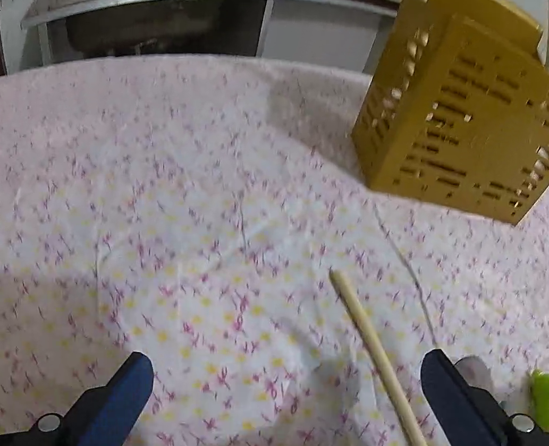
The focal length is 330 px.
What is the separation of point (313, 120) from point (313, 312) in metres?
0.164

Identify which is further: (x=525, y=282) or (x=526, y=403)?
(x=525, y=282)

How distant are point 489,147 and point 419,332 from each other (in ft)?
0.424

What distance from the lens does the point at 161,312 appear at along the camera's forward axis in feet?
0.426

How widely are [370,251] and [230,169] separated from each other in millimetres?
94

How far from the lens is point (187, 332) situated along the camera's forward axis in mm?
127

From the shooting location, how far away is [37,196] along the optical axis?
15.7 centimetres

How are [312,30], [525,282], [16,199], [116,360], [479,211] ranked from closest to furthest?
[116,360] < [16,199] < [525,282] < [479,211] < [312,30]

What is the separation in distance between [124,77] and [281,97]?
0.147 metres

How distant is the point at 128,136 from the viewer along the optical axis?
7.92 inches

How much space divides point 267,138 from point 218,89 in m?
0.077

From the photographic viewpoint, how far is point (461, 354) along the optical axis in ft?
0.458

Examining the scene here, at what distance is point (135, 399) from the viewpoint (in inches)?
3.36

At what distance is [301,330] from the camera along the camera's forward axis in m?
0.137

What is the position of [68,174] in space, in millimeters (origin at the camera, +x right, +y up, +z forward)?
(-125, 33, 171)

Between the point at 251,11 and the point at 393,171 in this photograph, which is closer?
the point at 393,171

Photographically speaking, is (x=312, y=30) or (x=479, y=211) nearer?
(x=479, y=211)

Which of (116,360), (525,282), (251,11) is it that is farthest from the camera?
(251,11)

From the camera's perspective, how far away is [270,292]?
14.6 cm

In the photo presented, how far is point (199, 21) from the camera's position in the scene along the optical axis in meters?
0.755

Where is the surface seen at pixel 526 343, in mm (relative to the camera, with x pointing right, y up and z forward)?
(158, -70, 150)

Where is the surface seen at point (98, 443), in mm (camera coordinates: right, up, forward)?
(-46, -54, 61)

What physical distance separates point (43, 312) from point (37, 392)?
3.7 cm
